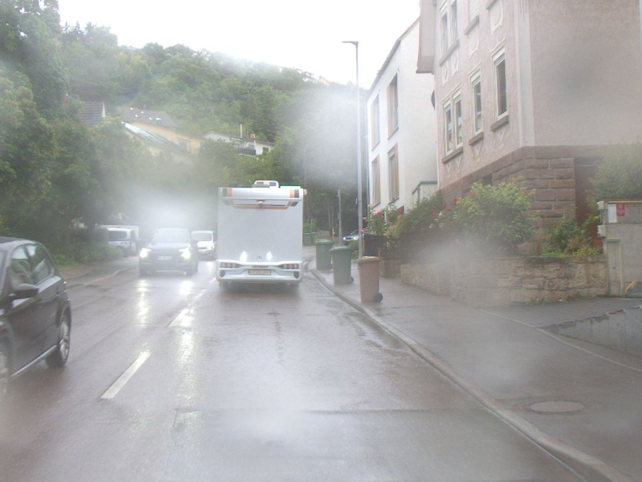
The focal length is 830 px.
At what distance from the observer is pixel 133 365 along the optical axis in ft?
31.8

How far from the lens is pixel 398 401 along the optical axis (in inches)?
305

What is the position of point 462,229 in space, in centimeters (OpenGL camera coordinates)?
(328, 26, -1955)

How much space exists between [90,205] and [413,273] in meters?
17.4

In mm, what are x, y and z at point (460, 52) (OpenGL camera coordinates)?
(4015, 5190, -24272)

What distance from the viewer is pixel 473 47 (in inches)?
901

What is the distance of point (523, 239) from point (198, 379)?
29.7 ft

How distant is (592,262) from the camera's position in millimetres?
14946

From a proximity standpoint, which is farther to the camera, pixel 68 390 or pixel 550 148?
pixel 550 148

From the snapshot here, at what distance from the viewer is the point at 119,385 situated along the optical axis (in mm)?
8301

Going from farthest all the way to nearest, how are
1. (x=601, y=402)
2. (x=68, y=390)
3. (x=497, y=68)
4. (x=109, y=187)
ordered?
(x=109, y=187), (x=497, y=68), (x=68, y=390), (x=601, y=402)

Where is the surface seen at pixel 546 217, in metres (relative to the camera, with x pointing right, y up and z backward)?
(4.97, 0.50, -18.72)

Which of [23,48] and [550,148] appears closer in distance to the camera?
[550,148]

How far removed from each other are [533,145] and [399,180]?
1821cm

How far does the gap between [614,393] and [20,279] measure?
572 cm

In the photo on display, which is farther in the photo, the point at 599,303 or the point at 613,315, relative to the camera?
the point at 599,303

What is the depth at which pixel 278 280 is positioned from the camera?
2091 centimetres

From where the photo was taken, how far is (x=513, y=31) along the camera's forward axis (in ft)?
63.9

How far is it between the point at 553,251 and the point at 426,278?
4537 millimetres

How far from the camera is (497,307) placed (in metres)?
15.1

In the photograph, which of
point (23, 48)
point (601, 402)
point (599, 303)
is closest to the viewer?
point (601, 402)

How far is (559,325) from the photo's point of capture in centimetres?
1251

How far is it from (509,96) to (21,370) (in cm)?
1489
